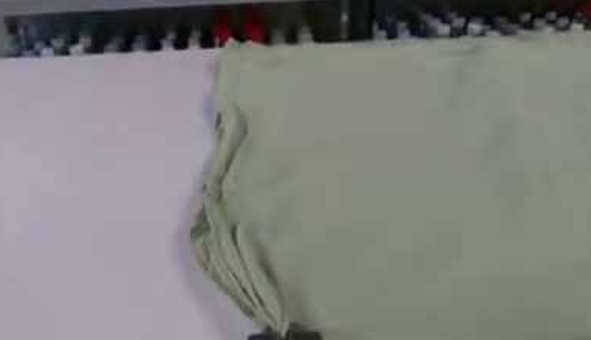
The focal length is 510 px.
fabric (x, y): [485, 201]
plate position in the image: plate not found
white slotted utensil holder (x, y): white slotted utensil holder not visible
